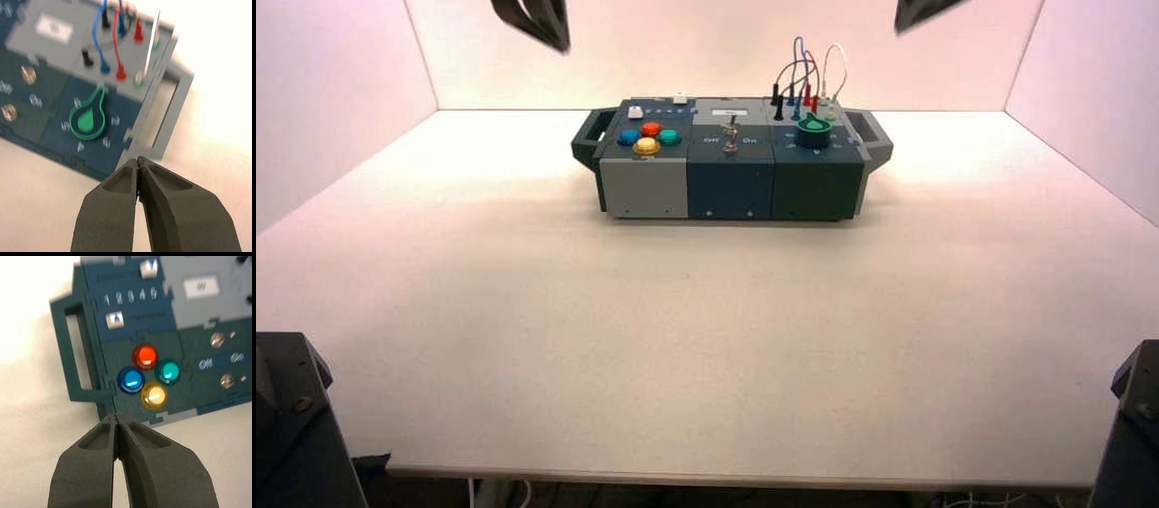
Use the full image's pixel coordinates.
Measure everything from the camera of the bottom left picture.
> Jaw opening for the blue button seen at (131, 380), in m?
Approx. 0.030 m
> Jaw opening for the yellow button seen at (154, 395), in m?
Approx. 0.032 m
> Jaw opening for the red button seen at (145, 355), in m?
Approx. 0.032 m
